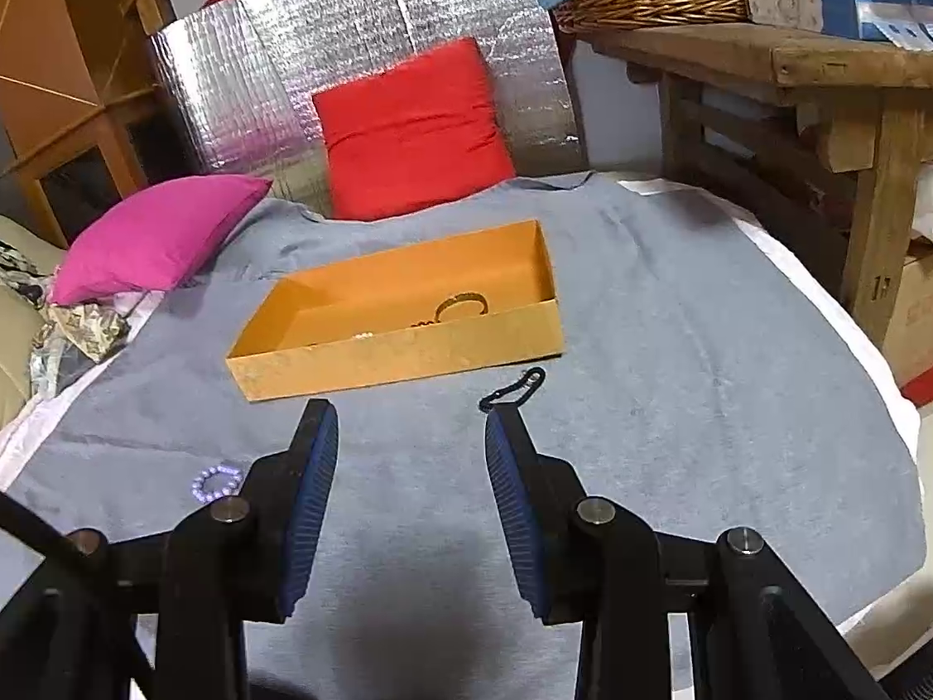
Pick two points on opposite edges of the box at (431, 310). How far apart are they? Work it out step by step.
True size ~ 38.8 cm
Endpoints: (230, 352), (553, 285)
Size in the image = sqrt((553 - 230)**2 + (352 - 285)**2) = 330 px
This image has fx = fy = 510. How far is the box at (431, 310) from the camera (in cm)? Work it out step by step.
Depth = focal length * true size / size in the image = 510 * 38.8 / 330 = 60.0 cm
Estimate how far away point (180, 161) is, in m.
1.313
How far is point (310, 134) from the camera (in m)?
1.256
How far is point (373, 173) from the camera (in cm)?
108.1
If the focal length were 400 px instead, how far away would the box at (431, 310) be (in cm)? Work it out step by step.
Depth = focal length * true size / size in the image = 400 * 38.8 / 330 = 47.0 cm
